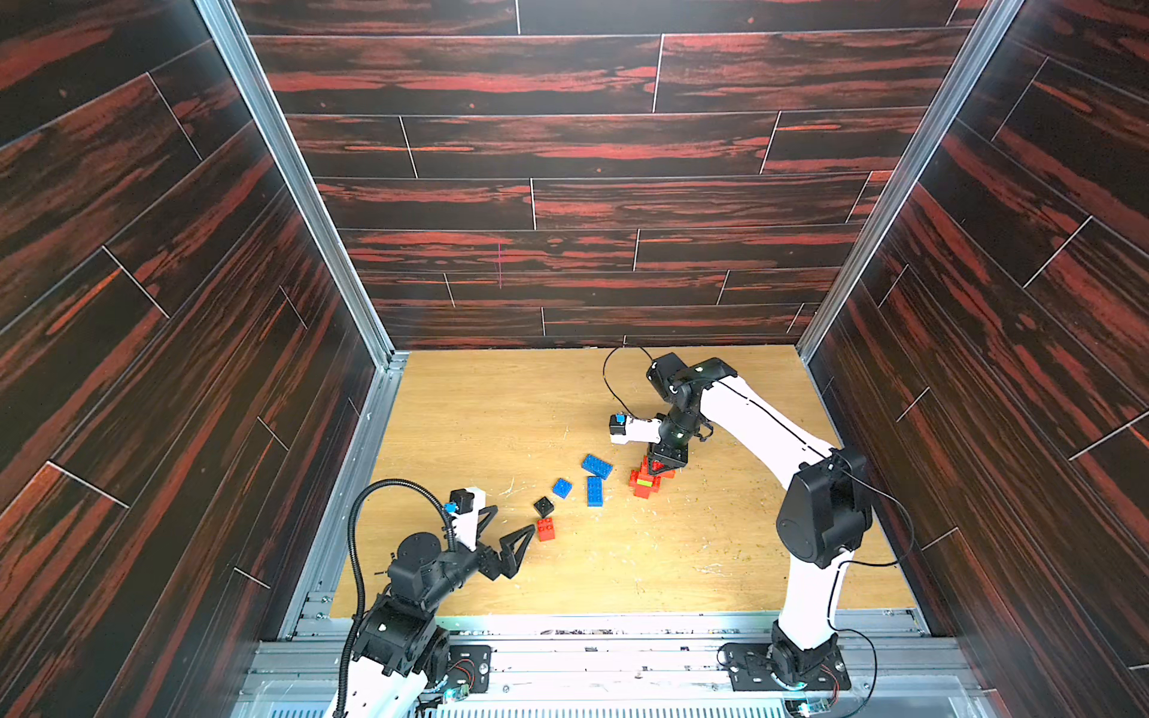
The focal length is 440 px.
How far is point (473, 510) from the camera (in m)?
0.67
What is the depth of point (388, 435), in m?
1.08
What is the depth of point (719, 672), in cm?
76.0
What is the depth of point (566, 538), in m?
0.91
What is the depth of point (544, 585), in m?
0.84
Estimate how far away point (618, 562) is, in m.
0.87
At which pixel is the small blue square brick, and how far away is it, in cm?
(561, 487), 95.4 cm
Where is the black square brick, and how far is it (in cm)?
(544, 506), 92.4 cm
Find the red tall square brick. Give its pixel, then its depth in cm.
(546, 528), 87.8 cm
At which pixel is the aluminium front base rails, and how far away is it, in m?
(543, 663), 0.765 m
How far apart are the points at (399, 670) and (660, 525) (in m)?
0.55
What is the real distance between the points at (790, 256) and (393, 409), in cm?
103.5
